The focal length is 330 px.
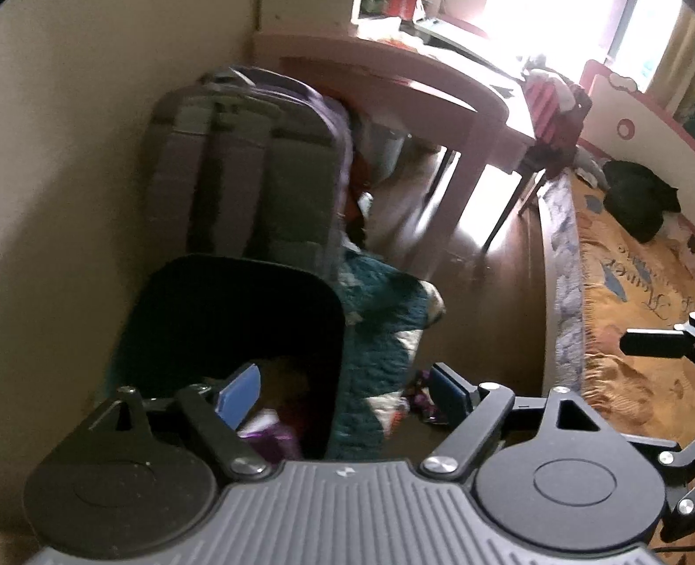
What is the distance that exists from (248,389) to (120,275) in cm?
49.4

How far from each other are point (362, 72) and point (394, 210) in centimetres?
90.1

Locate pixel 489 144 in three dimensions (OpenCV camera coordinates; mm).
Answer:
(245, -240, 499)

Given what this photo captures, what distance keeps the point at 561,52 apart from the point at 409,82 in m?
1.35

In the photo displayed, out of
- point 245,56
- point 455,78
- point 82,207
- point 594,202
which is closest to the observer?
point 82,207

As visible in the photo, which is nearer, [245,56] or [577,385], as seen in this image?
[245,56]

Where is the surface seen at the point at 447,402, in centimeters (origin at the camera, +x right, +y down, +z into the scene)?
(3.8, 4.5, 11.5)

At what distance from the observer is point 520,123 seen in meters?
0.51

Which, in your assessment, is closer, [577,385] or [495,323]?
[577,385]

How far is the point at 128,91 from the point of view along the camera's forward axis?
1.067ft

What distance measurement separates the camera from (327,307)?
1.086 feet

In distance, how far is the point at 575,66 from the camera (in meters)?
1.04

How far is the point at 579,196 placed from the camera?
1.03 metres

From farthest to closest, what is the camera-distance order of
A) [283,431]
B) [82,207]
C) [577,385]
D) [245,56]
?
[577,385], [245,56], [82,207], [283,431]

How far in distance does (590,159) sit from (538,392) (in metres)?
1.04

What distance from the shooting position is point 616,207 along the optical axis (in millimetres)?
1014

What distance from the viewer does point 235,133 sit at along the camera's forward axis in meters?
0.34

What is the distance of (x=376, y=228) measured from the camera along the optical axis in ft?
4.27

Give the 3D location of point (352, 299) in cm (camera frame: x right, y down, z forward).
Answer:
(1.0, 3.4, 65.6)

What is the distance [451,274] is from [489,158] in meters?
0.75

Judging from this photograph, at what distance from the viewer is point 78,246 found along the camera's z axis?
35.7cm

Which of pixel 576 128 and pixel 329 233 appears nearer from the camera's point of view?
pixel 329 233

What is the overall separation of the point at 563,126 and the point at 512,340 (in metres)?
0.96
